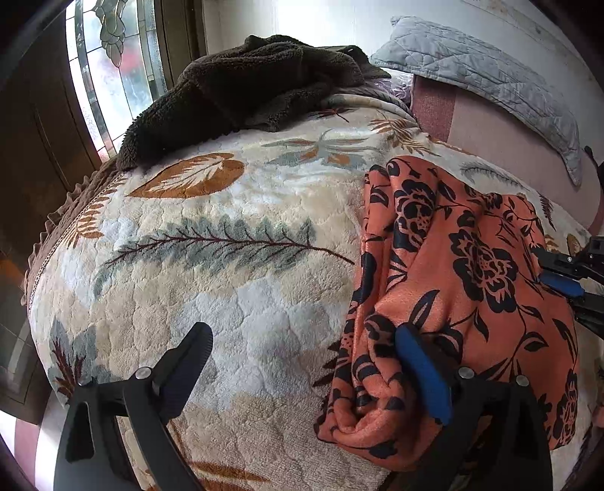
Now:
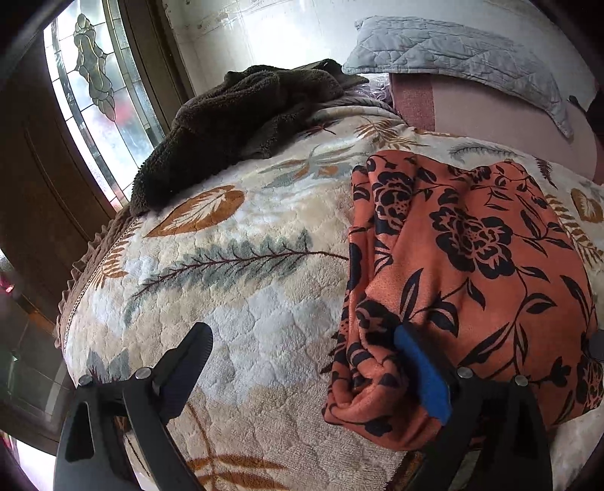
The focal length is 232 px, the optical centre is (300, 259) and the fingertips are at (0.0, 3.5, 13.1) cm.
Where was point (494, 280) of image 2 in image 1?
[498, 314]
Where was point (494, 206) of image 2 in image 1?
[504, 239]
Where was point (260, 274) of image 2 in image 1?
[254, 262]
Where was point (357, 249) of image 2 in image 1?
[372, 259]
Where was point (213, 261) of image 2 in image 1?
[201, 237]
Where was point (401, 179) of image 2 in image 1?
[425, 192]
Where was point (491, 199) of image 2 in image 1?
[502, 231]
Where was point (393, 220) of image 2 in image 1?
[414, 235]
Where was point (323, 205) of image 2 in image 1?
[333, 197]
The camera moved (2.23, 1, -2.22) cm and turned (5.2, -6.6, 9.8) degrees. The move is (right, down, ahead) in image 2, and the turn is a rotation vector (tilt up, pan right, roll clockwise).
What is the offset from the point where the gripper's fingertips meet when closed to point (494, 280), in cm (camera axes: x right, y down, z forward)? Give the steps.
Match in image 1: (498, 314)
Lens distortion: too large to triangulate
Depth ≈ 10.4 cm
Right of the camera ≈ 11.8 cm
Down from the camera ≈ 1.3 cm
Offset = (right, down, depth) - fingertips = (11.8, 1.3, 10.4) - (0.0, 3.5, 13.1) = (11.8, -2.2, -2.7) cm
Between the fingers? no
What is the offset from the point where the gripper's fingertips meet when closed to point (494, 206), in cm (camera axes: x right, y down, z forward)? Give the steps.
Match in image 1: (504, 239)
Lens distortion: too large to triangulate
Depth ≈ 14.5 cm
Right of the camera ≈ 16.8 cm
Down from the camera ≈ -4.6 cm
Offset = (right, down, depth) - fingertips = (16.8, -4.6, 14.5) - (0.0, 3.5, 13.1) = (16.8, -8.1, 1.4) cm
Between the fingers? no
